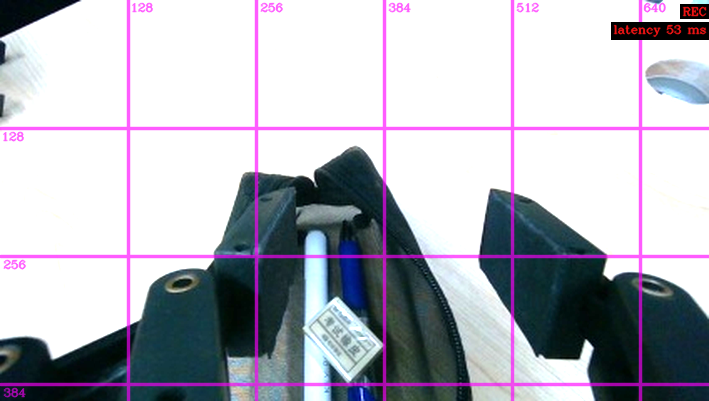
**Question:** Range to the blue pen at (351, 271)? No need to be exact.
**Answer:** 0.20 meters

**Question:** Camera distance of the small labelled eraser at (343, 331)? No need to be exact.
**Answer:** 0.17 meters

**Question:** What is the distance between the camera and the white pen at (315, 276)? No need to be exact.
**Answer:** 0.20 meters

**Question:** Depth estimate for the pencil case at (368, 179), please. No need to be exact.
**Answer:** 0.17 meters

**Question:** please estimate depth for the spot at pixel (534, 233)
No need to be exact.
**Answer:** 0.08 meters

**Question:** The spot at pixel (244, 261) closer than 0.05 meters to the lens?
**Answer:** no

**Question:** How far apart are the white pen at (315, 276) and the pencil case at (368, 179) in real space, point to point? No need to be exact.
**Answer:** 0.07 meters

